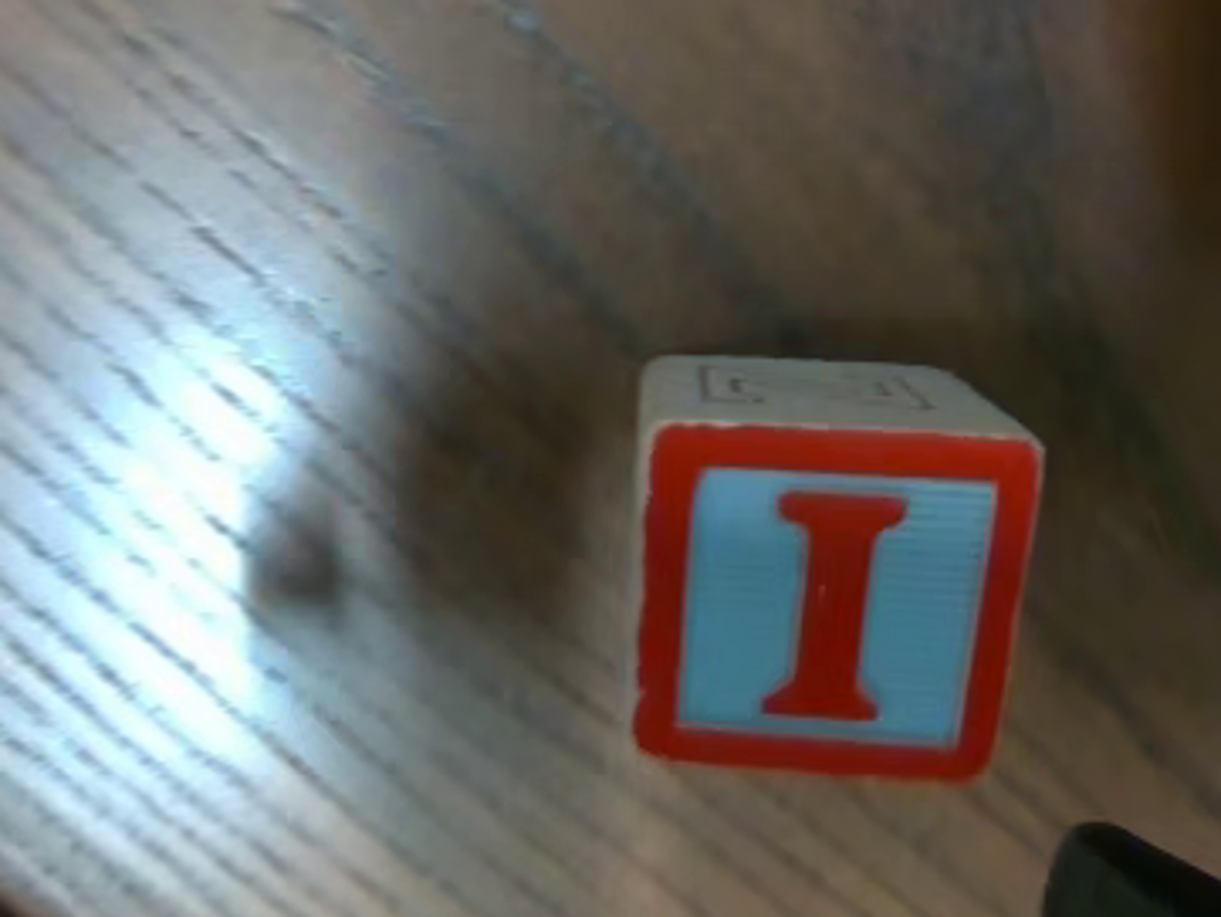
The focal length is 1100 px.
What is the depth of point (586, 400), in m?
0.115
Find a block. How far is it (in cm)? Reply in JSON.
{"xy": [837, 478], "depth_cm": 8.4}
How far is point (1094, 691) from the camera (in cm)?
11.7
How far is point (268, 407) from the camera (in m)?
0.120
